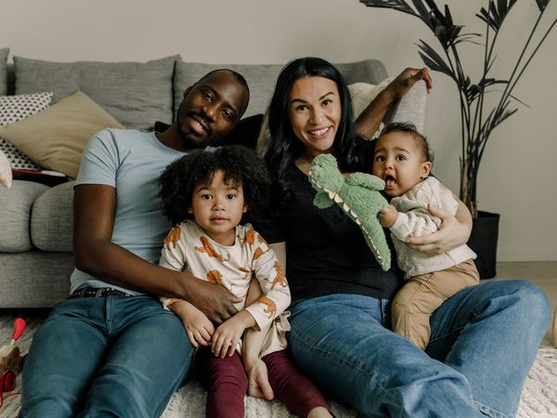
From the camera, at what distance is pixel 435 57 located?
2.31m

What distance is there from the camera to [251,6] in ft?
9.20

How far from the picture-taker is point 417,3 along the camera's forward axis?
7.41ft

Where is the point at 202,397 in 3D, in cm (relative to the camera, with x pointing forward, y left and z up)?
(133, 19, -46)

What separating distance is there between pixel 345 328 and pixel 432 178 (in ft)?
1.68

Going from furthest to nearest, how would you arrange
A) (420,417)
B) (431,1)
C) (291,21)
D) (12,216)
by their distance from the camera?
(291,21) > (431,1) > (12,216) > (420,417)

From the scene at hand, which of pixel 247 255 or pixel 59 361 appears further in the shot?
pixel 247 255

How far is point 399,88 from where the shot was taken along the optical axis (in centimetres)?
176

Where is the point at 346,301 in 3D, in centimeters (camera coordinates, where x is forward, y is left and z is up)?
(133, -17, -23)

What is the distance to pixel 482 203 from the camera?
2.91 meters

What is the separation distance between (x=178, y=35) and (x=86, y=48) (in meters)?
0.48

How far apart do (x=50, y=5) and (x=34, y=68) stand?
49 centimetres

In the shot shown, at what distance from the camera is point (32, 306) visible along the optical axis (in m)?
1.78

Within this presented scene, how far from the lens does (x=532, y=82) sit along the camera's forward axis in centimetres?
278

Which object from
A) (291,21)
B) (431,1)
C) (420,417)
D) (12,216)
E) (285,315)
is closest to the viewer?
(420,417)

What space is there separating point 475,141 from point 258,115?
1093 millimetres

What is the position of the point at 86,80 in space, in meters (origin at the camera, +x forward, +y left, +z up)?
(2.47, 0.87, 0.59)

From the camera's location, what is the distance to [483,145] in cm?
258

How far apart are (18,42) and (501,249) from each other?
9.09 ft

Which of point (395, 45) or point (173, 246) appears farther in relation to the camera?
point (395, 45)

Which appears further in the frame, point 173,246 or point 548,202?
point 548,202

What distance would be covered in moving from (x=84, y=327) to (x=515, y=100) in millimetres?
2444

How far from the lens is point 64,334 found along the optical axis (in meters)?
1.17
